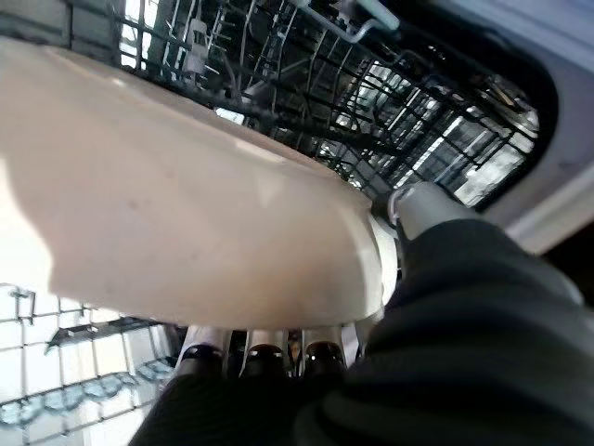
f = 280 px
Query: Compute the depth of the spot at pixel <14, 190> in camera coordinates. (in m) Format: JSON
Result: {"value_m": 0.063}
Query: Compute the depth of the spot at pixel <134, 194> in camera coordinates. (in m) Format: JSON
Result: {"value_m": 0.068}
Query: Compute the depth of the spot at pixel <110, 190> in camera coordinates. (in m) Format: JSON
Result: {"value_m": 0.067}
